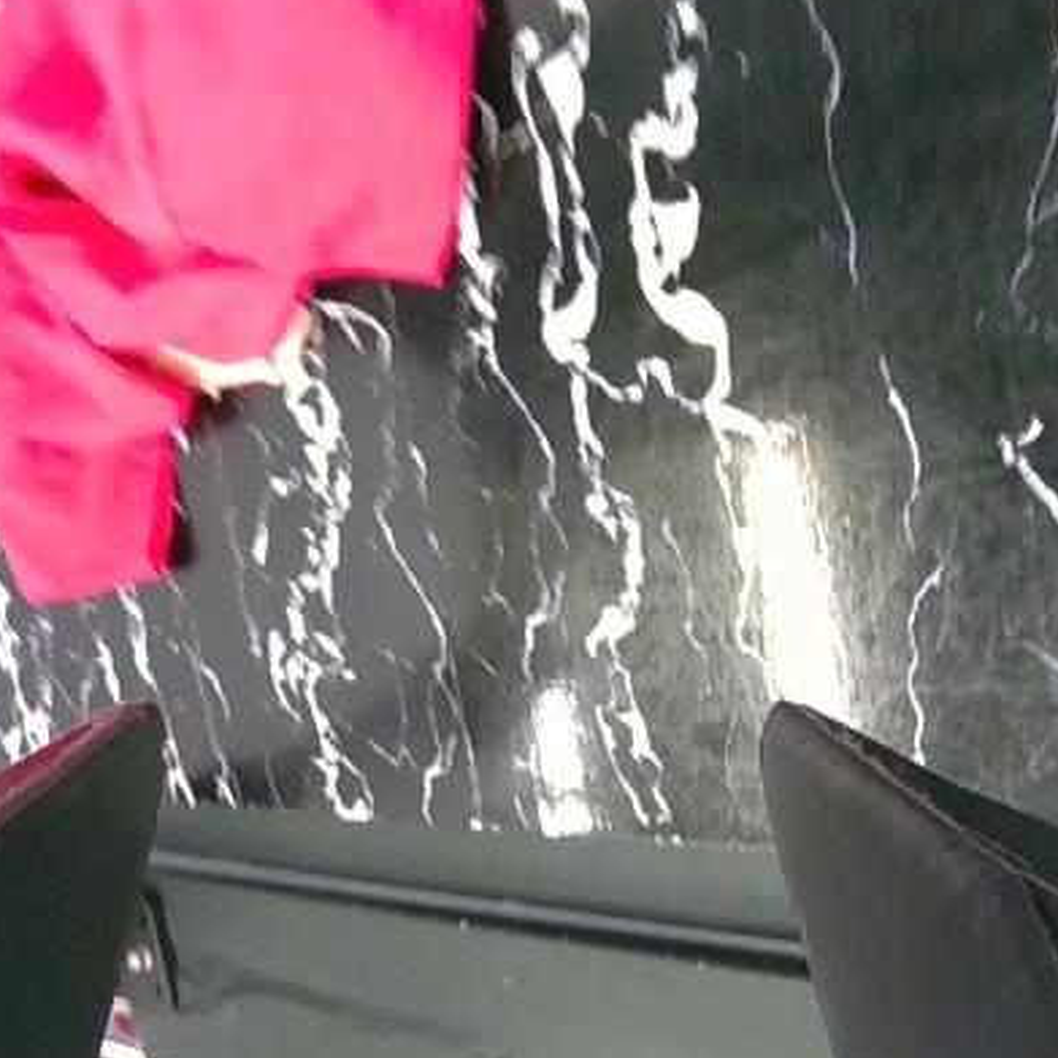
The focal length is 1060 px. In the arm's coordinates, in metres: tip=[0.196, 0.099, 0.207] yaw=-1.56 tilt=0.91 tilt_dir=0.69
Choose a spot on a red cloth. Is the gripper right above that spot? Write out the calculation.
Red cloth: at (204, 117)
Going straight down, the gripper lands at: (901, 535)
Error right in the image ≈ -0.235 m
Error up in the image ≈ 0.136 m
Image right, in the arm's axes = (cos(yaw), sin(yaw)) = (cos(-1.56), sin(-1.56)) = (0.011, -1.000)
Image up, in the arm's axes = (-sin(yaw), cos(yaw)) = (1.000, 0.011)
Move = error right * image right + error up * image up = -0.235 * (0.011, -1.000) + 0.136 * (1.000, 0.011) = (0.133, 0.236) m
New position = tip + move = (0.196, 0.099) + (0.133, 0.236) = (0.329, 0.335) m
Distance to move = sqrt(0.133^2 + 0.236^2) = 0.271 m
Lined up (within 0.02 m)? 0.271 >= 0.02, so no
